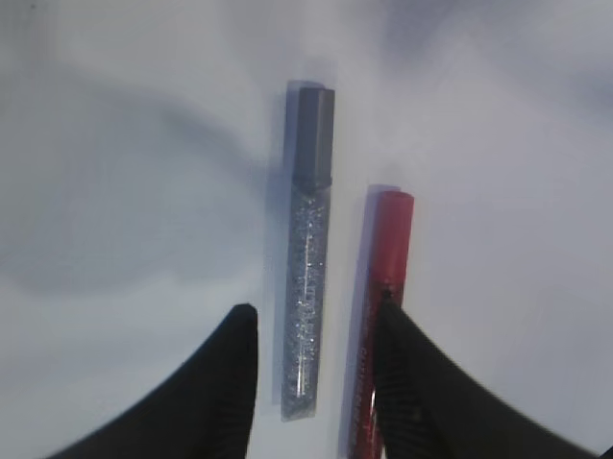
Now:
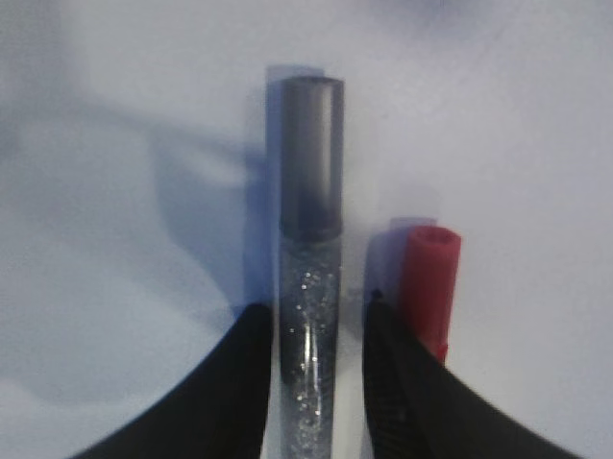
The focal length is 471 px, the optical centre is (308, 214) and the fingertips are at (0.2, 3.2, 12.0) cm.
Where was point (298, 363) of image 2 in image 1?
[298, 274]
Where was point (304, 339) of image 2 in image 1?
[302, 256]
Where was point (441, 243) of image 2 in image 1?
[402, 198]
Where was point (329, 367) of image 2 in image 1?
[319, 275]
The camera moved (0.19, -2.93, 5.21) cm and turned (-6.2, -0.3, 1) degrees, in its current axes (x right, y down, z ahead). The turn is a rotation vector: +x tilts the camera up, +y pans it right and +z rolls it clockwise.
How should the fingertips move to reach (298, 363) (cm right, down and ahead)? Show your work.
Match in image 1: (298, 274)
Lens distortion: small
Without the rotation = (298, 274) rotated by (6.2, 0.3, -1) degrees = (301, 223)
Shift in y = 223 - 363 = -140 px
Pixels from centre = 223 - 214 = 9 px
Depth = (focal length * move down - pixels from centre * move ahead) / shift = (471 * (-2.93) - 9 * 5.21) / (-140) = (-1380.03 - 46.89) / (-140) = -1426.92 / (-140) = 10.2 cm
Right of the camera = (x - centre x) * depth / focal length = (298 - 308) * 10.2 / 471 = -0.2 cm
Down from the camera = (y - centre y) * depth / focal length = (363 - 214) * 10.2 / 471 = 3.2 cm
From the fingertips = (right, down, depth) - fingertips = (-0.2, 3.2, 10.2) - (0.2, 3.2, 12.0) = (-0.4, 0.0, -1.8) cm
Is that point where the fingertips would close? yes
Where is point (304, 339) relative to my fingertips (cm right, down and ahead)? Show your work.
Match in image 1: (302, 256)
Lens distortion: small
Without the rotation = (302, 256) rotated by (6.2, 0.3, -1) degrees = (305, 205)
Shift in y = 205 - 339 = -134 px
Pixels from centre = 205 - 214 = -9 px
Depth = (focal length * move down - pixels from centre * move ahead) / shift = (471 * (-2.93) - (-9) * 5.21) / (-134) = (-1380.03 - (-46.89)) / (-134) = -1333.14 / (-134) = 9.9 cm
Right of the camera = (x - centre x) * depth / focal length = (304 - 308) * 9.9 / 471 = -0.1 cm
Down from the camera = (y - centre y) * depth / focal length = (339 - 214) * 9.9 / 471 = 2.6 cm
From the fingertips = (right, down, depth) - fingertips = (-0.1, 2.6, 9.9) - (0.2, 3.2, 12.0) = (-0.3, -0.6, -2.1) cm
Is that point where the fingertips would close? maybe
